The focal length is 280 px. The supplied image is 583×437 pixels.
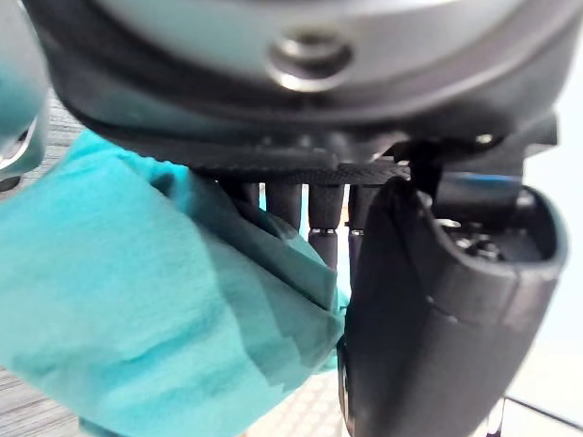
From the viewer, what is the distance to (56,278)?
0.212ft

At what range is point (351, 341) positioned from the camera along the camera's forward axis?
0.239 feet

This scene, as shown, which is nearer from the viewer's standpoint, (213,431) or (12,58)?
(213,431)

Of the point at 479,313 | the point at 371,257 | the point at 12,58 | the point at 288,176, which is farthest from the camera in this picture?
the point at 12,58

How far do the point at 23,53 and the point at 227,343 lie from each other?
0.552 ft

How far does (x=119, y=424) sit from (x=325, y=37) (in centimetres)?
9.1

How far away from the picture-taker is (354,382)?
2.71 inches

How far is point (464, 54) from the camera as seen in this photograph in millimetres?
40

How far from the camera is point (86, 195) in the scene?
2.74 inches

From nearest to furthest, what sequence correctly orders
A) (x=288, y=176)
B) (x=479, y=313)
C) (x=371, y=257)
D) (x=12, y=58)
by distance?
(x=479, y=313) → (x=371, y=257) → (x=288, y=176) → (x=12, y=58)

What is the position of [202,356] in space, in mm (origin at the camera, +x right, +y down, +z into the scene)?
(-22, 34, 69)

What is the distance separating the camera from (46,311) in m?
0.065

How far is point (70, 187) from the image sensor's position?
2.75 inches

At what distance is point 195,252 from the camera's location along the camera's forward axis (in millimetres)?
69

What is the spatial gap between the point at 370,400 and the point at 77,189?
8.5cm

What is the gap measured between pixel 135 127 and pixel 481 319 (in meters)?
0.068

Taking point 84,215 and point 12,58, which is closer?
point 84,215

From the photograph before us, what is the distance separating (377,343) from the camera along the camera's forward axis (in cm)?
5.9

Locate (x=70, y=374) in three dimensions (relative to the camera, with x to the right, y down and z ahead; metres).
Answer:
(-0.051, 0.036, 0.066)

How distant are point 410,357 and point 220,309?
4.5 cm

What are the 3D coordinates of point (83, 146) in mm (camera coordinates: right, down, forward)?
(-56, -19, 80)

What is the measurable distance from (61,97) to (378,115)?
2.17 inches

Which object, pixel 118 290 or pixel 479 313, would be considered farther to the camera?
pixel 118 290
